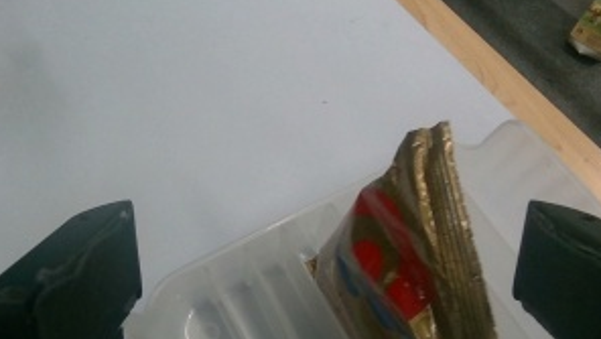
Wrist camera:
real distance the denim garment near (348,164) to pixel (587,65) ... no denim garment in this image
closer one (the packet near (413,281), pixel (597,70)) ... the packet near (413,281)
